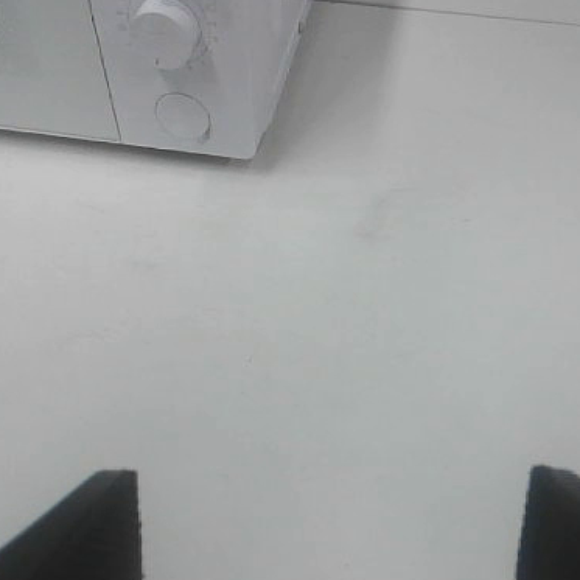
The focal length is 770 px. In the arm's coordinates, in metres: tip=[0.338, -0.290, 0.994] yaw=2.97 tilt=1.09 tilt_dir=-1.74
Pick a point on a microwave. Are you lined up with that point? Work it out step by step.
Microwave: pixel (167, 66)
Going straight down, the gripper lands: below the image
Error right in the image ≈ -0.084 m
Error up in the image ≈ 0.353 m
Image right, in the arm's axes = (cos(yaw), sin(yaw)) = (cos(2.97), sin(2.97)) = (-0.985, 0.171)
Image up, in the arm's axes = (-sin(yaw), cos(yaw)) = (-0.171, -0.985)
Move = error right × image right + error up × image up = -0.084 × (-0.985, 0.171) + 0.353 × (-0.171, -0.985) = (0.022, -0.362) m
Target = tip + move = (0.338, -0.290) + (0.022, -0.362) = (0.360, -0.652) m
Length of the move = √(0.022² + (-0.362)²) = 0.363 m
Lined up (within 0.02 m)? 0.363 ≥ 0.02, so no
